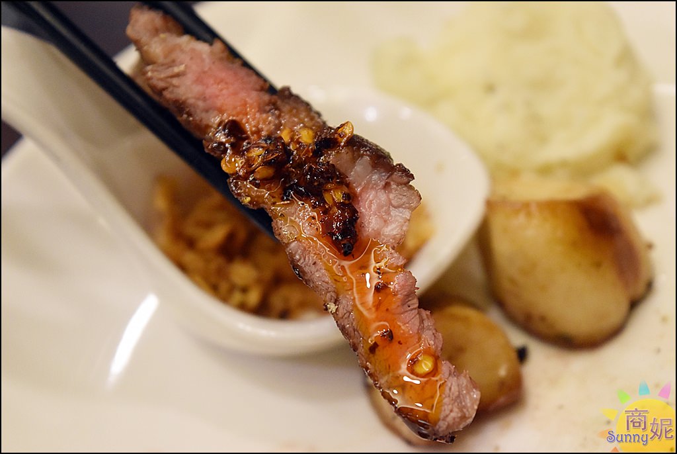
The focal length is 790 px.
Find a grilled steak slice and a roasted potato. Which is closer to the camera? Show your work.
Grilled steak slice: at (317, 214), depth ~ 11.4 cm
Roasted potato: at (562, 259), depth ~ 18.1 cm
Comparison: 11.4 < 18.1
Answer: grilled steak slice
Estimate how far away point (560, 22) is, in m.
0.223
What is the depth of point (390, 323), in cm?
10.9
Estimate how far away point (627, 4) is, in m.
0.234
